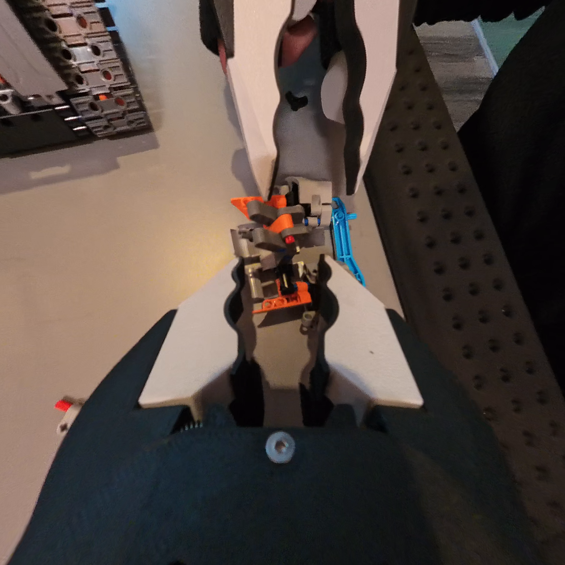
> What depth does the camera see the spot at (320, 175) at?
The range from the camera to the spot at (320, 175) is 8.3 in.
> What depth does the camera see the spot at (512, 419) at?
The range from the camera to the spot at (512, 419) is 6.6 in.
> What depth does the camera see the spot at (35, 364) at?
The range from the camera to the spot at (35, 364) is 5.9 in.
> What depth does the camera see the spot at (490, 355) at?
The range from the camera to the spot at (490, 355) is 6.9 in.
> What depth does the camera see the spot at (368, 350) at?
The range from the camera to the spot at (368, 350) is 3.0 in.
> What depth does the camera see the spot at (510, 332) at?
The range from the camera to the spot at (510, 332) is 7.1 in.
